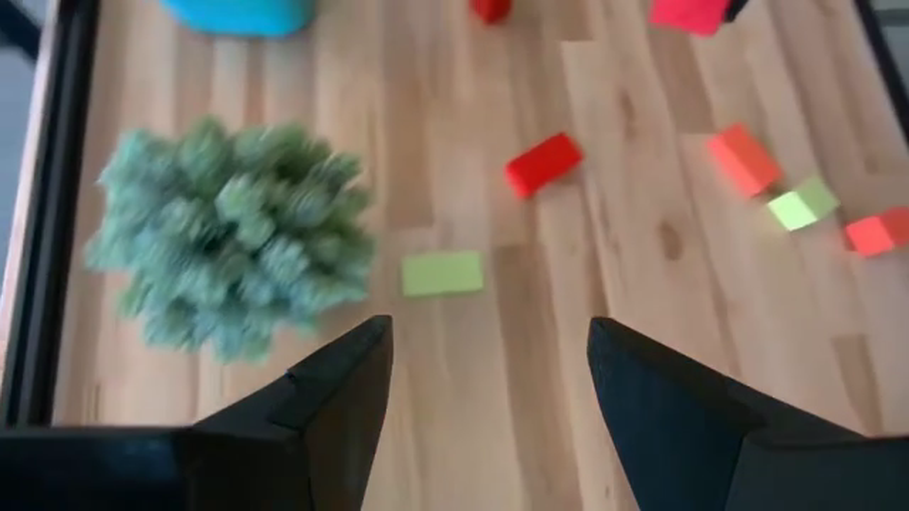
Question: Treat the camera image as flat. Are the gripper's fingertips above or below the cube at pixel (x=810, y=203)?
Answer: Below.

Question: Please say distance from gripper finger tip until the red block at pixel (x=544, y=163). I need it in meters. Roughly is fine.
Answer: About 0.30 meters.

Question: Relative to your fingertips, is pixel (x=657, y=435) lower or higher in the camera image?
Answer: Lower.

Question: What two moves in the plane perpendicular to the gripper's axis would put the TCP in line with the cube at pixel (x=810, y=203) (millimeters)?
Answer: Right: 278 millimeters / down: 29 millimeters.

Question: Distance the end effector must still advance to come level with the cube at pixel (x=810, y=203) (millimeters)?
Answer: About 271 millimeters.

